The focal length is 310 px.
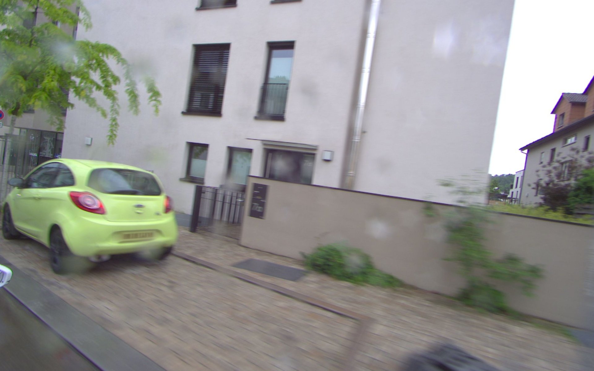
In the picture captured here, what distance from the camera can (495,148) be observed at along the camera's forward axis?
764cm

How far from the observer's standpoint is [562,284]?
4.15 metres

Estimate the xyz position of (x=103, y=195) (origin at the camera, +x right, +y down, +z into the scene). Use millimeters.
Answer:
(-2640, 23, 4132)

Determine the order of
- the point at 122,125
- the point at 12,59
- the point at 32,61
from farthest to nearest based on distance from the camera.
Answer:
1. the point at 122,125
2. the point at 12,59
3. the point at 32,61

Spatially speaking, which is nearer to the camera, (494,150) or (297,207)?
(297,207)

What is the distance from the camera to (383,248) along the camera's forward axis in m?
5.26

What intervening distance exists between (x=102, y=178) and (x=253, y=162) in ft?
18.3

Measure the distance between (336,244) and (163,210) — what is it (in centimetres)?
302

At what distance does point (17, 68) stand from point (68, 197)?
16.4 feet

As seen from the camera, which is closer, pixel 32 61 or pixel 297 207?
pixel 297 207

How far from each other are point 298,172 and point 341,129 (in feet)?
5.81

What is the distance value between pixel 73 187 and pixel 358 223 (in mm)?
4403

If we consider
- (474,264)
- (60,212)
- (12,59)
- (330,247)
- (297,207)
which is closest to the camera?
(60,212)

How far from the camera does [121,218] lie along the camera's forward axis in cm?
420

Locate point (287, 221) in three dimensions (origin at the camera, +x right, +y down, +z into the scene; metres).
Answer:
(-0.21, 0.54, 6.17)

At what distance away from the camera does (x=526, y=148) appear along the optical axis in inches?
1140

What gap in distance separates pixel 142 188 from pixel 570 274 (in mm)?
6077

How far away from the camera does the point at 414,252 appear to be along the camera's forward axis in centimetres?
504

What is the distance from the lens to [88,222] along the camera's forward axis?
3.94 m

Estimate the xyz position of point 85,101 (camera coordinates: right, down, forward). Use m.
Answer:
(-5.07, -2.12, 7.29)

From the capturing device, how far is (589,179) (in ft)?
45.1

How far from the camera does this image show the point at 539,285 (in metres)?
4.26
